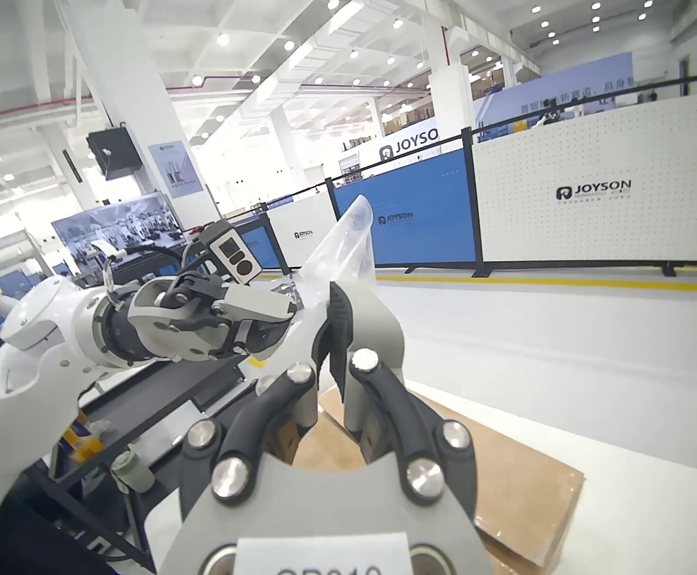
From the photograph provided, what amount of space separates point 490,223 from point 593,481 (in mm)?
2125

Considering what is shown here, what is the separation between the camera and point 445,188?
86.12 inches

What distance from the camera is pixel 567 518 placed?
0.665 ft

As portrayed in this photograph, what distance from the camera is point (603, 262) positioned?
166.9 centimetres

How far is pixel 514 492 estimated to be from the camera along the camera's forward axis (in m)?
0.231

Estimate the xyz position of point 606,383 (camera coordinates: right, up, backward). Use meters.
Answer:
(1.170, -0.357, -1.058)

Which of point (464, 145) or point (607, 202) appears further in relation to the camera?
point (464, 145)

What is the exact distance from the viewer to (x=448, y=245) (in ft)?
7.950

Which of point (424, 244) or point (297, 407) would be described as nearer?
point (297, 407)

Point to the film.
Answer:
(343, 254)

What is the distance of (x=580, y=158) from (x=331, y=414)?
219.5 centimetres

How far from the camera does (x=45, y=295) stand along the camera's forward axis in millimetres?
249

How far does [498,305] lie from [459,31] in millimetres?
4909

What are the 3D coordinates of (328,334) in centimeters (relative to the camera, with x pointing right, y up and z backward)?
(-0.4, -1.6, -11.3)

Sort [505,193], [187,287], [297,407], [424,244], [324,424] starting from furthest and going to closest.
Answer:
[424,244], [505,193], [324,424], [187,287], [297,407]

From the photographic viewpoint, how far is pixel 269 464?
2.44 inches

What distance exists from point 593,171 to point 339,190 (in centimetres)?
224.3

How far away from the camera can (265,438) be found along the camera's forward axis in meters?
0.068
